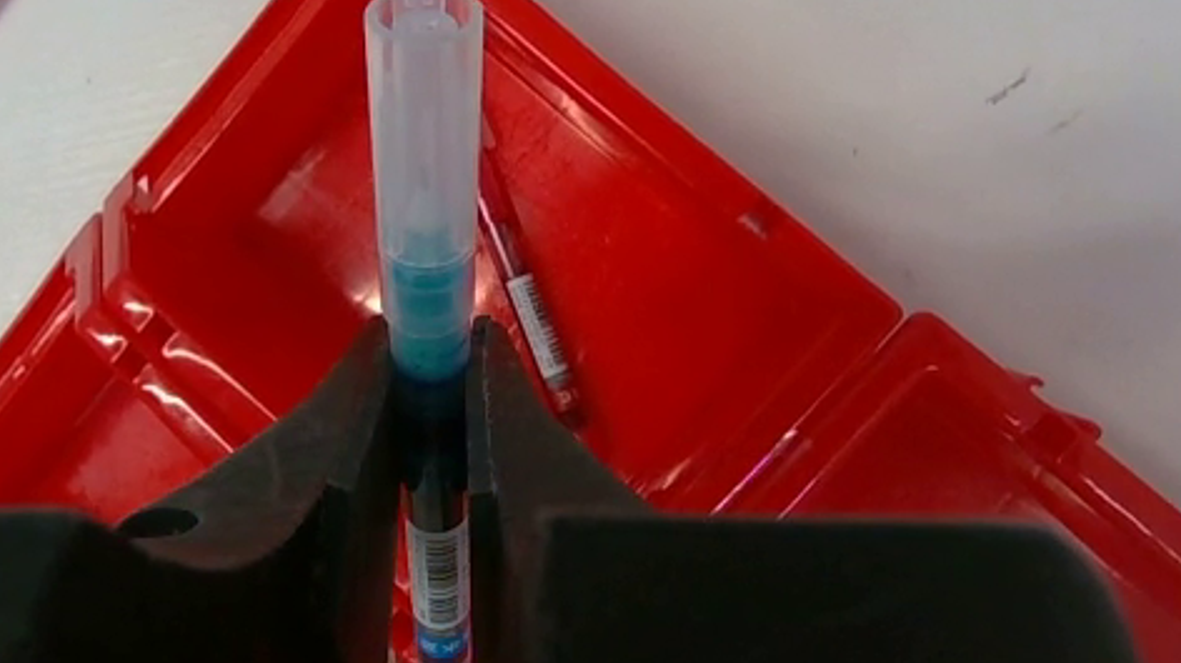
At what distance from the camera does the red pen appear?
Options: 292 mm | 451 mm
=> 292 mm
